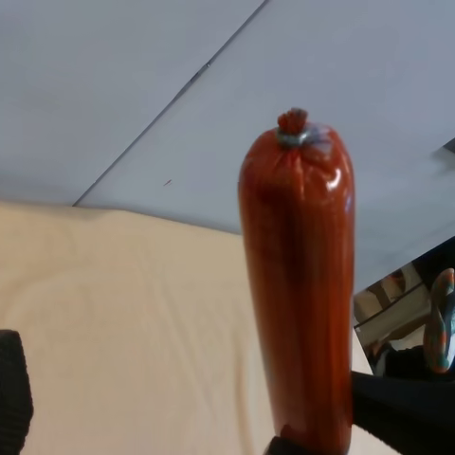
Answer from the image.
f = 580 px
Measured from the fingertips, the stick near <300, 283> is 2.7cm away.
